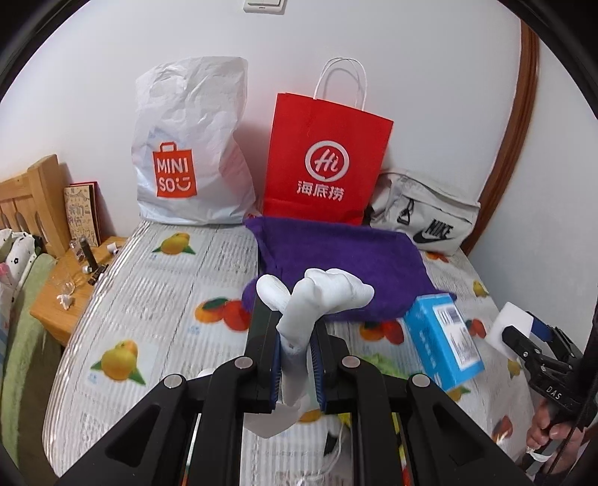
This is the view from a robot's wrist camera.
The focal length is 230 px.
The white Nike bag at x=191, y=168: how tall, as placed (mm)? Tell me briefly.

I'd say 302 millimetres.

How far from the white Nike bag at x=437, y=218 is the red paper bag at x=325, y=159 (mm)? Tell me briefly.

I'd say 312 millimetres.

